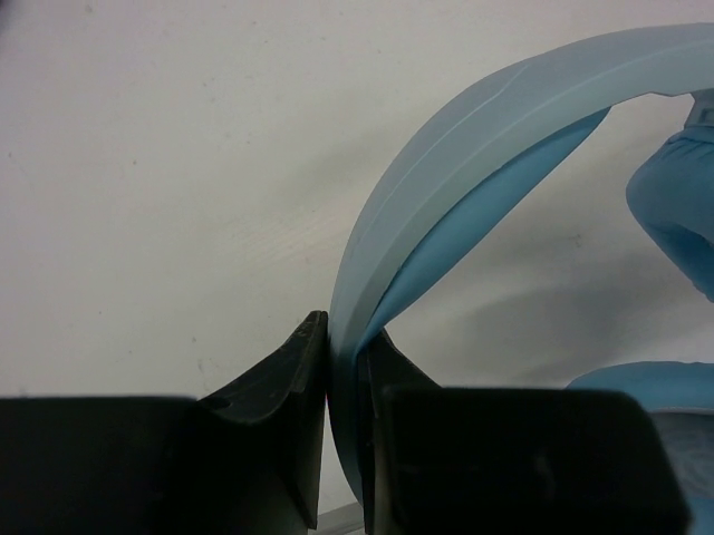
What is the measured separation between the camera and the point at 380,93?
0.315 metres

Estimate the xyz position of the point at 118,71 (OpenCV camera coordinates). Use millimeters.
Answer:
(-196, -164, 351)

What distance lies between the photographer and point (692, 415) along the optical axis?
179 millimetres

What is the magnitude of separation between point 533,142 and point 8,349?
18.70 inches

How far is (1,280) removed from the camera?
1.270 feet

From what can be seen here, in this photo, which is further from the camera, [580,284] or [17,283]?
[17,283]

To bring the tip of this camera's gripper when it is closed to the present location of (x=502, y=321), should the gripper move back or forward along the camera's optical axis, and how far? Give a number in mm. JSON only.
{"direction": "forward", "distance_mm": 162}

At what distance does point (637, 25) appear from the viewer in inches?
11.07

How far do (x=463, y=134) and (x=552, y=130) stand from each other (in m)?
0.020

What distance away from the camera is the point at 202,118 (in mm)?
341

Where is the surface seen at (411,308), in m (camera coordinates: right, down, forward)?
(0.038, 0.026, 0.323)

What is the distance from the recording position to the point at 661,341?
0.963ft

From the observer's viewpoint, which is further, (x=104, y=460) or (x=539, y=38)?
(x=539, y=38)

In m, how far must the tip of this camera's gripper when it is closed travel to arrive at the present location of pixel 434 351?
0.188

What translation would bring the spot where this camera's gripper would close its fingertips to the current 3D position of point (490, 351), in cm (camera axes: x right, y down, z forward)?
(10.0, 4.1, 16.5)

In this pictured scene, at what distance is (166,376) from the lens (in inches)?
14.34

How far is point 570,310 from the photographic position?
30.3 centimetres

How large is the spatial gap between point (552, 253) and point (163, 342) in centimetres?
31.3

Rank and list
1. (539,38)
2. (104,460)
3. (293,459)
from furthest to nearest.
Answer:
1. (539,38)
2. (293,459)
3. (104,460)

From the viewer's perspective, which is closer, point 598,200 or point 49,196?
point 598,200

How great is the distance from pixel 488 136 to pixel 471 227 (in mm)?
22

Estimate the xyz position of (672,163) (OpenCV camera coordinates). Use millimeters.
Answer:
(97, -34, 134)

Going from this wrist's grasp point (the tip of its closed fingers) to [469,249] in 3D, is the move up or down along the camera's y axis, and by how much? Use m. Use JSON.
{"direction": "up", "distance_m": 0.023}

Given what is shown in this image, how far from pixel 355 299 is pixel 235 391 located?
4.2 centimetres

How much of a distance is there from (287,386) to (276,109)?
0.290 metres

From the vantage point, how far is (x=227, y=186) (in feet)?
1.121

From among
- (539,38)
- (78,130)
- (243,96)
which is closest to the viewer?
(539,38)
